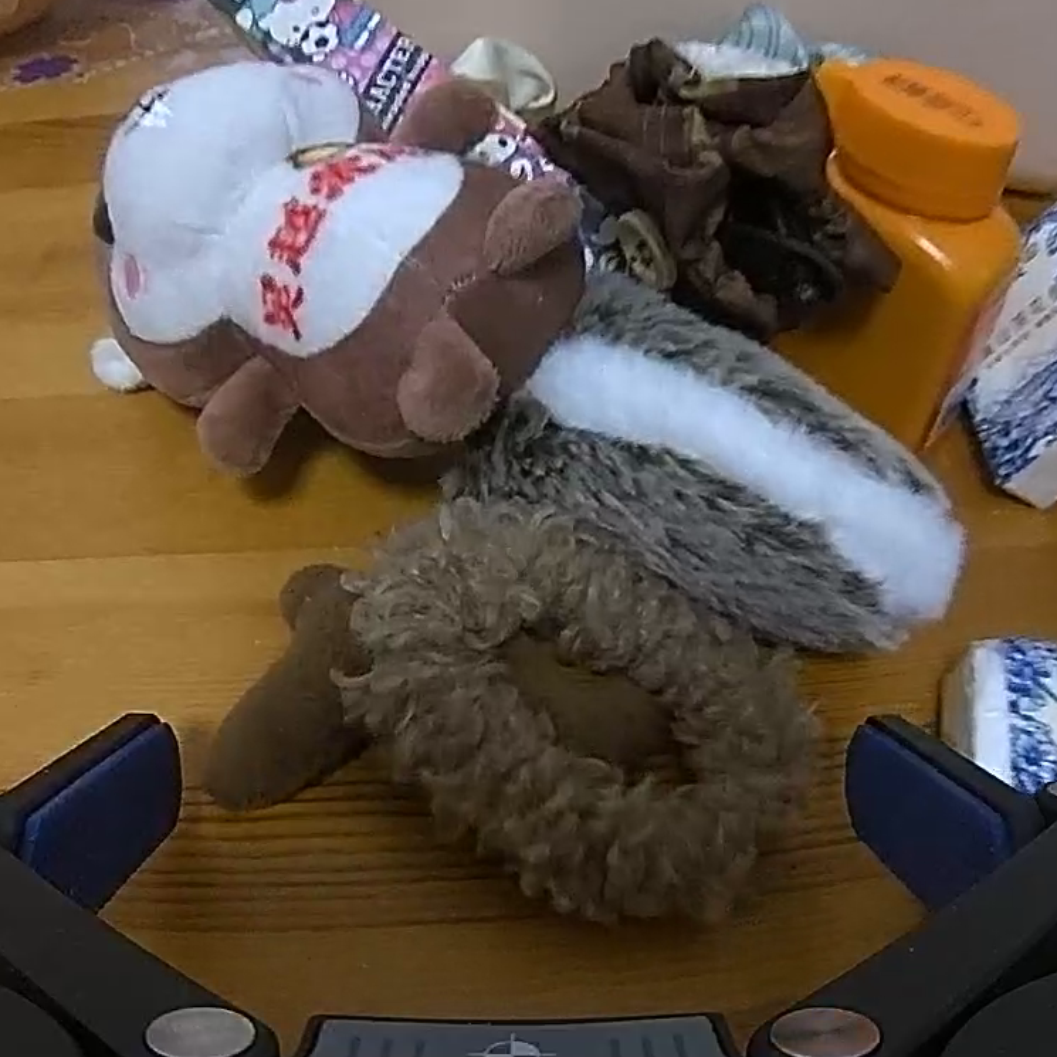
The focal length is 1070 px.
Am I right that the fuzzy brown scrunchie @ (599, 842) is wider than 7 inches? no
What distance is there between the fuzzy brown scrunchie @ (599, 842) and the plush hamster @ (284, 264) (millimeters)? about 104 millimeters
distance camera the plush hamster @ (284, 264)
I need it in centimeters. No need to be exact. about 17 centimeters
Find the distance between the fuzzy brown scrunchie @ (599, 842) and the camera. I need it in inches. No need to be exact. about 6 inches
